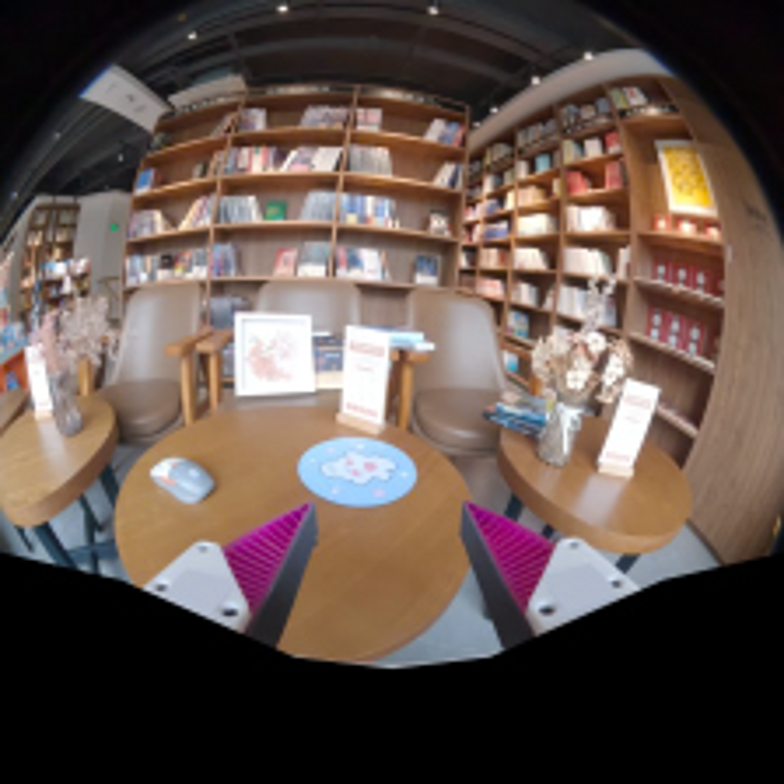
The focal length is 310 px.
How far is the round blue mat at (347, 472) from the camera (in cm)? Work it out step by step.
Real size ~ 19.7 cm
Edge pixels: (299, 472), (414, 472)
Apparent size = 414 - 299 = 115 px
Depth = focal length * real size / apparent size = 310 * 19.7 / 115 = 53.1 cm
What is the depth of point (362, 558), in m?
0.334
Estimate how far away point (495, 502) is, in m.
1.261
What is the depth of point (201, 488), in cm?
37.2
